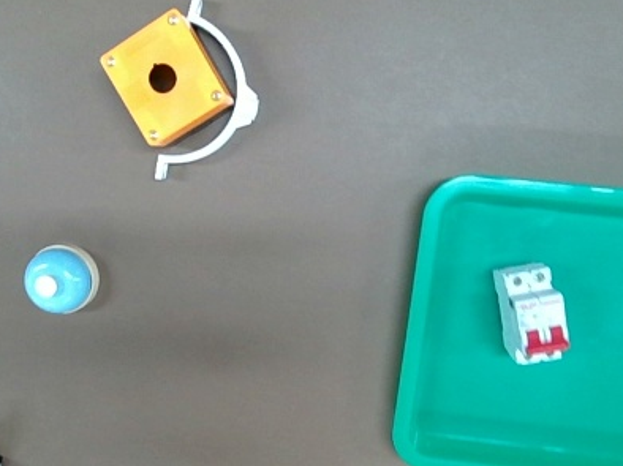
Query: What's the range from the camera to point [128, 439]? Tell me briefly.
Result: Somewhere near 0.571 m.
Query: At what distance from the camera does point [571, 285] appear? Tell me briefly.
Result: About 0.535 m from the camera.
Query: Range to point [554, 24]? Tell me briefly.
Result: 0.512 m or so.
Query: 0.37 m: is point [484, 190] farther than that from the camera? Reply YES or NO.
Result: YES
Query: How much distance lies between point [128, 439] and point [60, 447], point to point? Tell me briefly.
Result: 0.072 m
